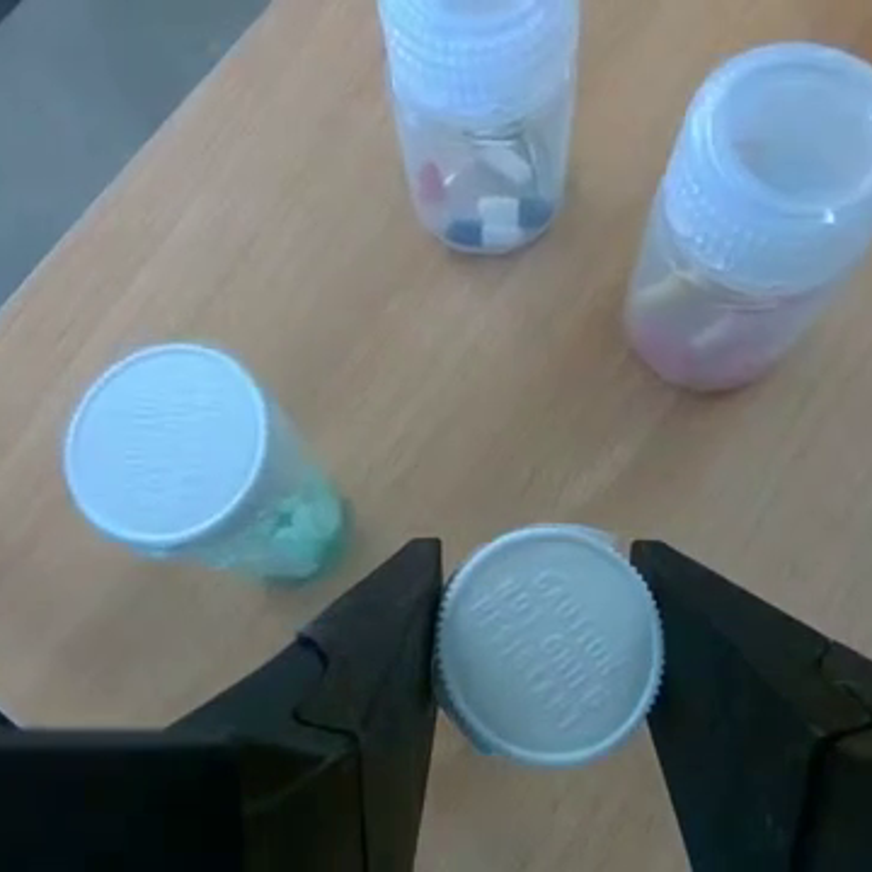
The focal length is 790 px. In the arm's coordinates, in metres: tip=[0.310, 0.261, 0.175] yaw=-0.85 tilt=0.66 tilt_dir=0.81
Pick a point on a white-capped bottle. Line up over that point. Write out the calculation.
White-capped bottle: at (543, 643)
Where the gripper would land: (550, 579)
Error right in the picture ≈ -0.002 m
Error up in the picture ≈ -0.010 m
Picture right, in the arm's axes = (cos(yaw), sin(yaw)) = (cos(-0.85), sin(-0.85)) = (0.660, -0.751)
Picture up, in the arm's axes = (-sin(yaw), cos(yaw)) = (0.751, 0.660)
Move = error right × picture right + error up × picture up = -0.002 × (0.660, -0.751) + (-0.010) × (0.751, 0.660) = (-0.009, -0.005) m
New position = tip + move = (0.310, 0.261) + (-0.009, -0.005) = (0.301, 0.256) m
Length of the move = √((-0.009)² + (-0.005)²) = 0.010 m
Lined up before the move (within 0.02 m)? 0.010 < 0.02, so yes
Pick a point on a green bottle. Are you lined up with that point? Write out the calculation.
Green bottle: at (194, 473)
Where the gripper would land: (550, 579)
Error right in the picture ≈ -0.045 m
Error up in the picture ≈ 0.011 m
Picture right, in the arm's axes = (cos(yaw), sin(yaw)) = (cos(-0.85), sin(-0.85)) = (0.660, -0.751)
Picture up, in the arm's axes = (-sin(yaw), cos(yaw)) = (0.751, 0.660)
Move = error right × picture right + error up × picture up = -0.045 × (0.660, -0.751) + 0.011 × (0.751, 0.660) = (-0.021, 0.041) m
New position = tip + move = (0.310, 0.261) + (-0.021, 0.041) = (0.289, 0.302) m
Length of the move = √((-0.021)² + 0.041²) = 0.046 m
Lined up (within 0.02 m)? 0.046 ≥ 0.02, so no
